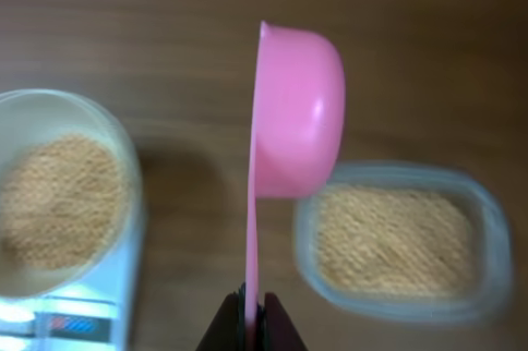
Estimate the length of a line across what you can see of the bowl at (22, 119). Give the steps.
Real size ≈ 16.8 cm
Opposite edges: (25, 89), (25, 297)
Size in the image = 297 - 89 = 208 px
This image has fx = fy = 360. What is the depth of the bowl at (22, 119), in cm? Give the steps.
Depth = focal length · real size / size in the image = 360 · 16.8 / 208 = 29.1 cm
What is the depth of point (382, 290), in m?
0.31
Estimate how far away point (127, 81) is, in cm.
40.2
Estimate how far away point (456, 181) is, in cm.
29.7
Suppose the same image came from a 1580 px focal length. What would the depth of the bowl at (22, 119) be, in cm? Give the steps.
Depth = focal length · real size / size in the image = 1580 · 16.8 / 208 = 127.6 cm
